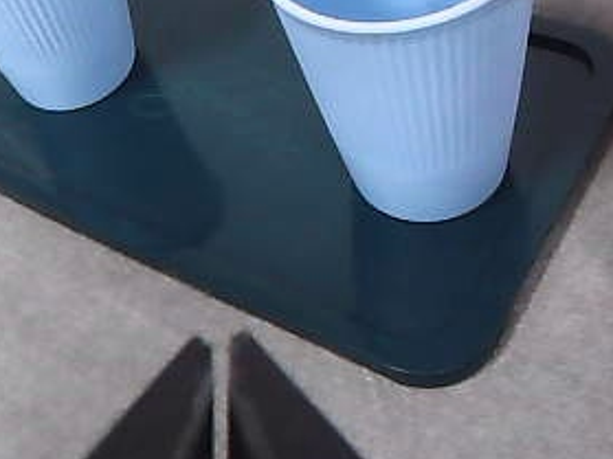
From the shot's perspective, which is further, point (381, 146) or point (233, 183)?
point (233, 183)

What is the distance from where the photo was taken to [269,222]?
367 millimetres

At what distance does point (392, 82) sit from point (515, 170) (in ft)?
0.31

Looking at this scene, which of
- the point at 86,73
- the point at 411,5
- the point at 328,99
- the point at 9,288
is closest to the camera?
the point at 328,99

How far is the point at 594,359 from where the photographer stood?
325 millimetres

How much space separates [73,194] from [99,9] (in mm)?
74

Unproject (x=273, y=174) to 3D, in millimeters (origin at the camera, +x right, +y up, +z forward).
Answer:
(-13, 21, 379)

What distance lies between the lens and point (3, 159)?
0.41 metres

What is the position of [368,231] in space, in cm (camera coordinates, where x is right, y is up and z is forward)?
(2.2, -0.1, 35.8)

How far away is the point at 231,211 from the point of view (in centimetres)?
37.2

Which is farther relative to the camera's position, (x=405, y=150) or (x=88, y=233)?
(x=88, y=233)

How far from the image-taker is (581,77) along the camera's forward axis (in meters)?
0.39

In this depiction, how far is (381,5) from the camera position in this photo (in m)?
0.35

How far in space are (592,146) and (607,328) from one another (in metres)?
0.07

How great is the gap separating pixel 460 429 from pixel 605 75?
0.15m

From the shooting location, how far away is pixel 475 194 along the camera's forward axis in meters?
0.35

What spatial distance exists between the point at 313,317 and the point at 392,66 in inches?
3.95

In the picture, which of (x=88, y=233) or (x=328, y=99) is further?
(x=88, y=233)

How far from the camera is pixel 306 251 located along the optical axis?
1.172 ft

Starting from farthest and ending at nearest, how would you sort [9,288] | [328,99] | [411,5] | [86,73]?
1. [86,73]
2. [9,288]
3. [411,5]
4. [328,99]

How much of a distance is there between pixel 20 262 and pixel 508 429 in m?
0.19

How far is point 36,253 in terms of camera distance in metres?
0.38

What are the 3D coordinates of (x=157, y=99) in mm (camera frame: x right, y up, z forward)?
(-63, 55, 412)
